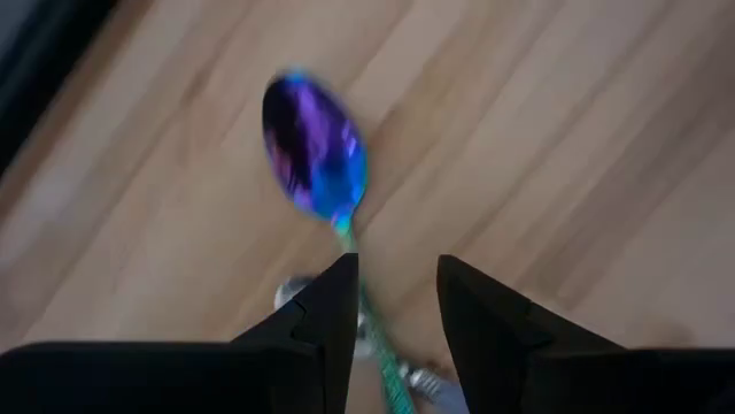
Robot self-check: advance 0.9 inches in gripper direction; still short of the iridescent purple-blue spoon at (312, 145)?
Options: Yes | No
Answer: Yes
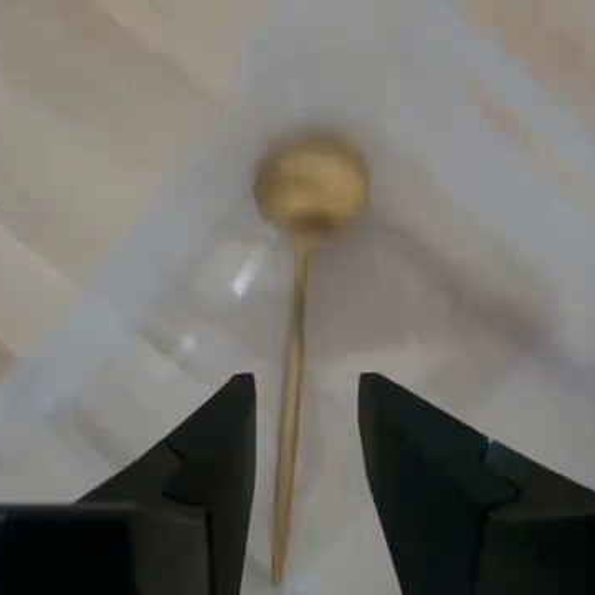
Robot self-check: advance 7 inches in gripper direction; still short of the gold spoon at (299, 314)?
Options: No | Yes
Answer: No
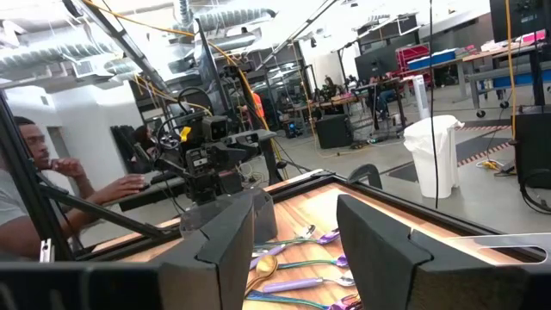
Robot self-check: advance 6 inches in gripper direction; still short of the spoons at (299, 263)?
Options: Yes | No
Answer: Yes
